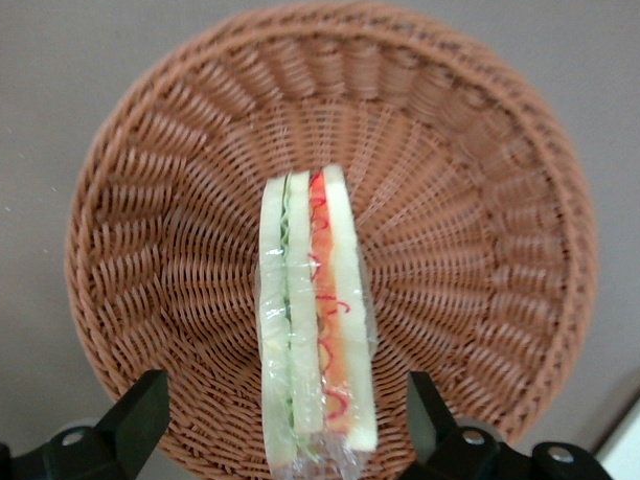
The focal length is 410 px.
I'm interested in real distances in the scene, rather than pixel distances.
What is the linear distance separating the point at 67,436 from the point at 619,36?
33.6 centimetres

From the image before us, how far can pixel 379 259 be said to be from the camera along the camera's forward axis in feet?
0.861

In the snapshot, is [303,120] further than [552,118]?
Yes

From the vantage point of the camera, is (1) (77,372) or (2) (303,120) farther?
(1) (77,372)

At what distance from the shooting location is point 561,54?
0.250 metres

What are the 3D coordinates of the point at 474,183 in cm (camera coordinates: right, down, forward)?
(9.6, -3.5, 25.3)

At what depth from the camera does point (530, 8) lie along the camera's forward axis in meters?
0.246

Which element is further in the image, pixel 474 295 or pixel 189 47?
pixel 474 295

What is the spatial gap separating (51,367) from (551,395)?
0.336 m

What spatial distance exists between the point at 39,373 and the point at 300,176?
25.2 centimetres

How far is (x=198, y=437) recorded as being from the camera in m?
0.255

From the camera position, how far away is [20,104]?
26.3cm

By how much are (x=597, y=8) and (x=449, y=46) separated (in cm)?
12.2

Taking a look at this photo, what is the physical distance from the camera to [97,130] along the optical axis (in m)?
0.265

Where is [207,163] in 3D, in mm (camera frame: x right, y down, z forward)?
(-70, -48, 255)

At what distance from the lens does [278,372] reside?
173 mm

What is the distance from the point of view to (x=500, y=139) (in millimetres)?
220

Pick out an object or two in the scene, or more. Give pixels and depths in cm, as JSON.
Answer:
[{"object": "wrapped white-bread sandwich wedge", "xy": [316, 338], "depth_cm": 17.5}]
